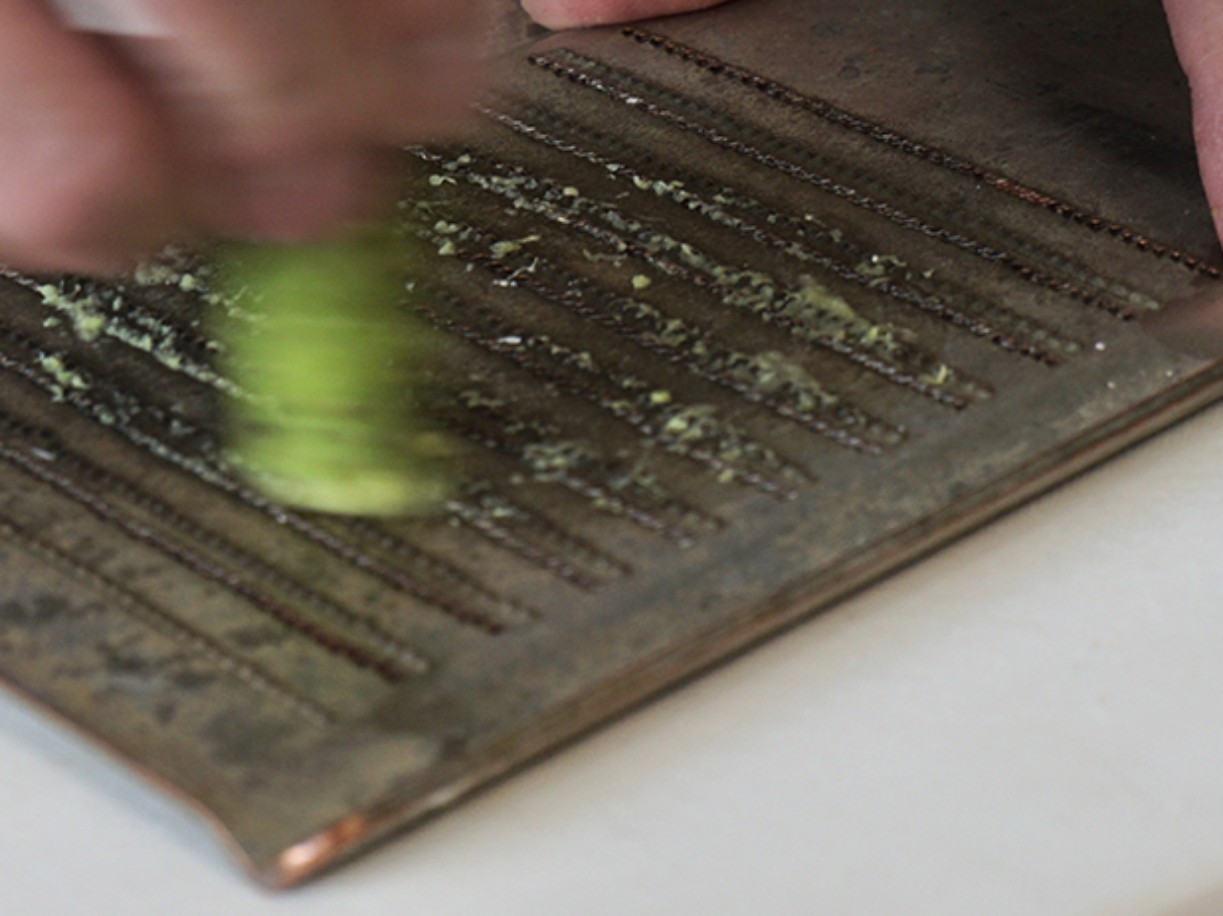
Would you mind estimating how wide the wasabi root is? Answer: Somewhere near 0.019 m.
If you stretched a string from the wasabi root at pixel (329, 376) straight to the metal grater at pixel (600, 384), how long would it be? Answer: 0.025 m
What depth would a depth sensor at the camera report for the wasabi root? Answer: 0.321 m from the camera.
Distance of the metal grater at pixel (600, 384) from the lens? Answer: I'd say 0.319 m.
